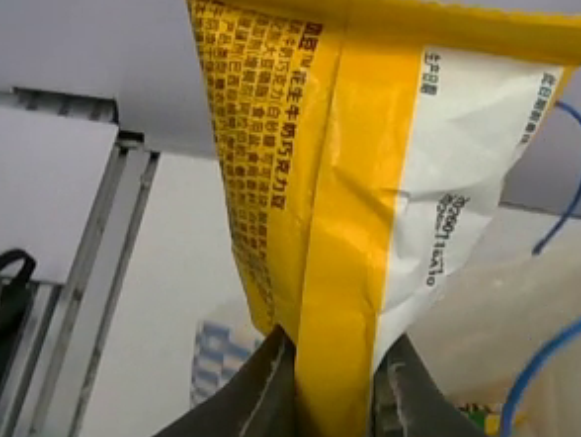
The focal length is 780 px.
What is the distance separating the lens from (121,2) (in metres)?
0.694

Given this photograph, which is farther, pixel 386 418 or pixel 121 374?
pixel 121 374

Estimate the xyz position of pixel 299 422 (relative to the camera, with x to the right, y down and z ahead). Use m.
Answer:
(0.002, 0.032, 0.123)

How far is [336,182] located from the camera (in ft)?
0.378

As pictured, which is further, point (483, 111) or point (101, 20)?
point (101, 20)

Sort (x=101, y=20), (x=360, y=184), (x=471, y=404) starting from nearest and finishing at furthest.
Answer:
(x=360, y=184) → (x=471, y=404) → (x=101, y=20)

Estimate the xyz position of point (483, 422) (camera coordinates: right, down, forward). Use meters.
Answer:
(0.144, 0.152, 0.560)

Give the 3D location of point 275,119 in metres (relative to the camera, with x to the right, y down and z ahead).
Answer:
(-0.002, -0.015, 0.118)

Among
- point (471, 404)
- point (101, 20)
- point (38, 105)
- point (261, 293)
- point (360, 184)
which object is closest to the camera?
point (360, 184)

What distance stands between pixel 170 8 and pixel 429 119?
2.012ft

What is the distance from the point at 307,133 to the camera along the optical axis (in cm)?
11.6

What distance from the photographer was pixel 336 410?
4.82 inches

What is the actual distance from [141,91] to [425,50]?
67.9 cm

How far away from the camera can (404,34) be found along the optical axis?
11.7 centimetres

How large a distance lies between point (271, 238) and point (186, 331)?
53.8 centimetres

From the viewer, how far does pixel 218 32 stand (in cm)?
12.2

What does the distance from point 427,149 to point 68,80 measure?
704 millimetres

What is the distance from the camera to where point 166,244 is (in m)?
0.700

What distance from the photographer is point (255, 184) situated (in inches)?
4.75

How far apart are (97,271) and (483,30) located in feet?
1.977

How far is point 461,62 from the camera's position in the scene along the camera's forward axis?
0.118m

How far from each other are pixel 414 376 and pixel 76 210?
0.634m

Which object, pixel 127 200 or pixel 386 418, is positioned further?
pixel 127 200
